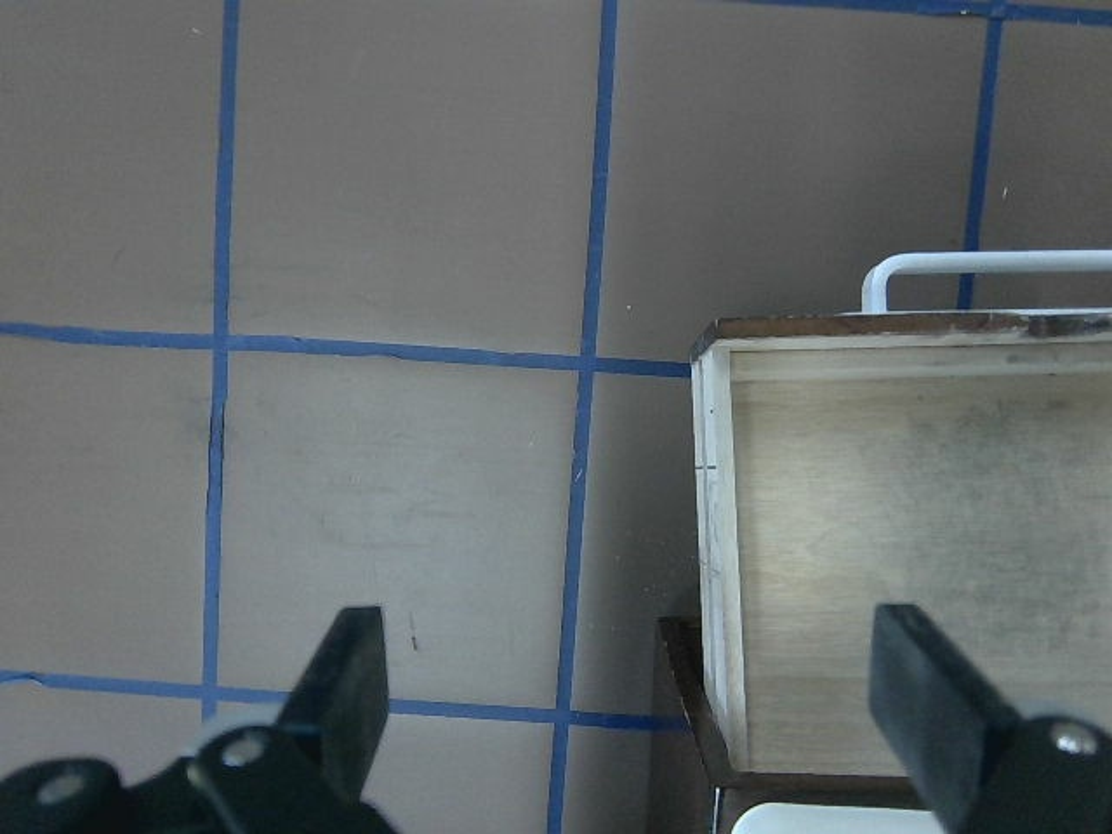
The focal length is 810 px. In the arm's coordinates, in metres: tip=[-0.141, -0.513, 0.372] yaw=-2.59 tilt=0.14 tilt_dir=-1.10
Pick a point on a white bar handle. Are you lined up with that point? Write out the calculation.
White bar handle: at (1067, 259)
Going straight down, the gripper lands at: (595, 434)
Gap right in the image ≈ 0.228 m
Gap up in the image ≈ 0.094 m
Image right, in the arm's axes = (cos(yaw), sin(yaw)) = (cos(-2.59), sin(-2.59)) = (-0.852, -0.524)
Image up, in the arm's axes = (-sin(yaw), cos(yaw)) = (0.524, -0.852)
Move = gap right * image right + gap up * image up = 0.228 * (-0.852, -0.524) + 0.094 * (0.524, -0.852) = (-0.145, -0.200) m
New position = tip + move = (-0.141, -0.513) + (-0.145, -0.200) = (-0.286, -0.713) m
Length of the move = sqrt((-0.145)^2 + (-0.200)^2) = 0.247 m
Lined up (within 0.02 m)? 0.247 >= 0.02, so no
